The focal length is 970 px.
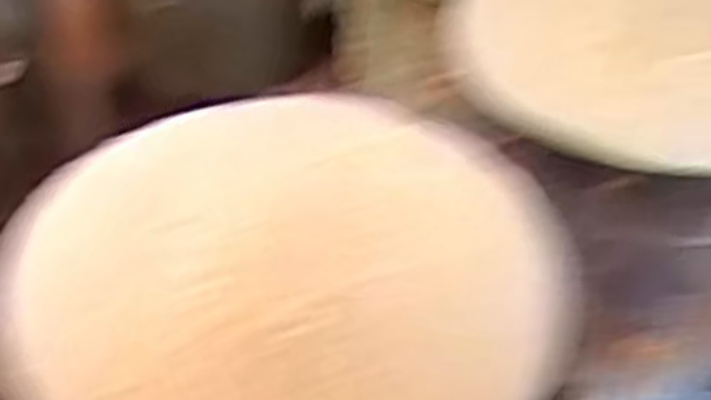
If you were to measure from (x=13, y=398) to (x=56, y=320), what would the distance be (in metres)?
0.060

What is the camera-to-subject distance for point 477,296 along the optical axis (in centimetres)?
69.1

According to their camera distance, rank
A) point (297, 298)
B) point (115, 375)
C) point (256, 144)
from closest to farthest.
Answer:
1. point (115, 375)
2. point (297, 298)
3. point (256, 144)

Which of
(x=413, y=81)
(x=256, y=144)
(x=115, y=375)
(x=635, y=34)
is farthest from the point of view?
(x=413, y=81)

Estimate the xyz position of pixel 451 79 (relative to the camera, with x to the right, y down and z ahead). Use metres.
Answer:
(0.089, -0.113, 0.912)

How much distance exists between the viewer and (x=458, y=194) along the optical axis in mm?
763

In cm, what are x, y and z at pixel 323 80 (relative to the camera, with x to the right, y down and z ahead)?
(-5.4, -19.8, 160.7)

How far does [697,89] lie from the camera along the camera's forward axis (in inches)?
35.35

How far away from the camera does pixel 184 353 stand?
0.627 metres

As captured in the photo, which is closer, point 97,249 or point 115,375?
point 115,375

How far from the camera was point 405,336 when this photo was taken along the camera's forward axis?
65.6 centimetres

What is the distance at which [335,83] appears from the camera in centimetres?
162.2

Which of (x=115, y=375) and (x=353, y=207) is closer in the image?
(x=115, y=375)

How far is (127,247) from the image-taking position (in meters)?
0.693

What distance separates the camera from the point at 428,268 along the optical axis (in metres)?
0.701

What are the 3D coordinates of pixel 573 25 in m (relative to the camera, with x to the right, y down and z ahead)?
(0.203, -0.164, 0.923)

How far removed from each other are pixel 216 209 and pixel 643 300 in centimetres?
42.5

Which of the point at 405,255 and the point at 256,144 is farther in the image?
the point at 256,144

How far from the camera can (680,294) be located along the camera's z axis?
0.908 m

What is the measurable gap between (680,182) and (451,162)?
0.185 metres

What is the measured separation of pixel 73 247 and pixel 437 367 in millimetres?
274

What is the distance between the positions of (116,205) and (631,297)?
48.2 centimetres

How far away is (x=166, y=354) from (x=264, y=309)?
0.076 m
